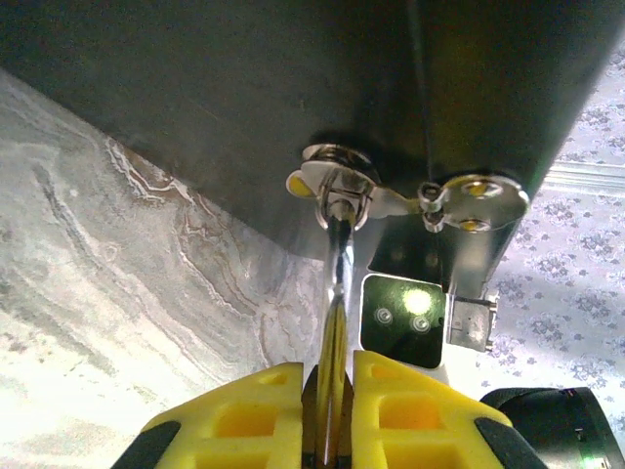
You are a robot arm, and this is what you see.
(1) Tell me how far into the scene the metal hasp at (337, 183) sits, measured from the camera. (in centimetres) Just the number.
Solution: 7.6
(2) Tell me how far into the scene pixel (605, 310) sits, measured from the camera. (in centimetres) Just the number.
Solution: 63.8
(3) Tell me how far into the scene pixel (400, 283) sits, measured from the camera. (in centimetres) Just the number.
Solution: 18.0
